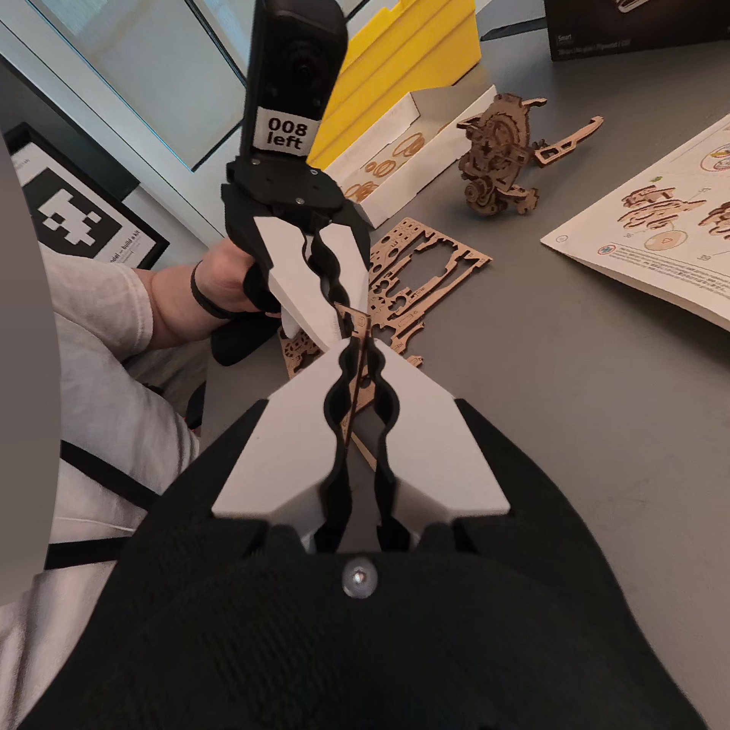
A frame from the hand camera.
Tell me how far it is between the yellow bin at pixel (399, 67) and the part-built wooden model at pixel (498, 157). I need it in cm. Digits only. 31.7
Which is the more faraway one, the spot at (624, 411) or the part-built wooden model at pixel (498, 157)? part-built wooden model at pixel (498, 157)
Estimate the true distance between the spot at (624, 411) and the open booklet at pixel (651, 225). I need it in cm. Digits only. 10.6
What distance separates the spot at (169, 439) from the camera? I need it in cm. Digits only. 31.8
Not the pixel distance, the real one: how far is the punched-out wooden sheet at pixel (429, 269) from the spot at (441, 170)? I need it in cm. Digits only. 14.6
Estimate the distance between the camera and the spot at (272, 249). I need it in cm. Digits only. 17.0
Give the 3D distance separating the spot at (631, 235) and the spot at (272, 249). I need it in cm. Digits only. 19.6
